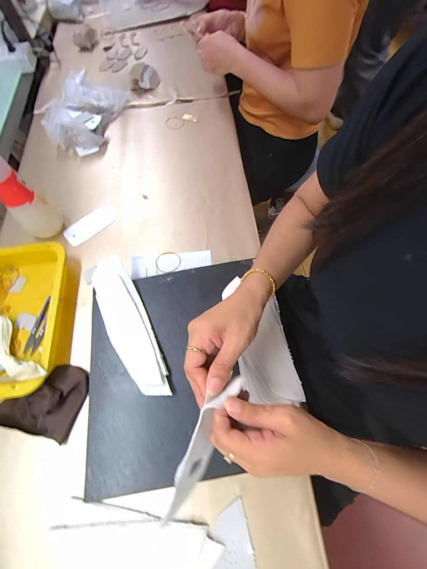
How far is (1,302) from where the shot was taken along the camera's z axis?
0.440 meters

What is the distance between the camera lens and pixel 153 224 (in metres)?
0.518

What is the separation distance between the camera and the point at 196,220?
1.720 ft

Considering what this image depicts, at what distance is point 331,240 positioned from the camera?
24.3 cm

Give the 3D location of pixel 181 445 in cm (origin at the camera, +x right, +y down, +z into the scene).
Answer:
(-4.2, 21.5, 33.5)

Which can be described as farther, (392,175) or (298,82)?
(298,82)

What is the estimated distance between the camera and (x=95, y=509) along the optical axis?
1.054 ft

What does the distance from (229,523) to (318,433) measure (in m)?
0.204

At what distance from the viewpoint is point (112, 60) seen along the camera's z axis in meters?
0.754

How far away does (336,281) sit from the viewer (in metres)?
0.272

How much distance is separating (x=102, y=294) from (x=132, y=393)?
164 millimetres

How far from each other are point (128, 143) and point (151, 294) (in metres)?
0.423

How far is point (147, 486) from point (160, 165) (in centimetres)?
60.3

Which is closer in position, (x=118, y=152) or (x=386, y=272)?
(x=386, y=272)

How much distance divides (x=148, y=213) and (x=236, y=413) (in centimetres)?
43.0

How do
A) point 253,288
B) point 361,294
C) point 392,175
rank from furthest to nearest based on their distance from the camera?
point 253,288 → point 361,294 → point 392,175

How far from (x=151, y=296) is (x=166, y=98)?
583 millimetres

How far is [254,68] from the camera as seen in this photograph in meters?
0.582

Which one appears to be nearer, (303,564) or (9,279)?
(303,564)

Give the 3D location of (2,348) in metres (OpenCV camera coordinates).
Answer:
(-0.332, 0.101, 0.394)

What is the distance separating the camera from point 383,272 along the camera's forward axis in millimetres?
212

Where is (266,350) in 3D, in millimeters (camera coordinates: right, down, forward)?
(74, 92, 351)

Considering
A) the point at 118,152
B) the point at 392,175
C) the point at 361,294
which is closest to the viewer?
the point at 392,175
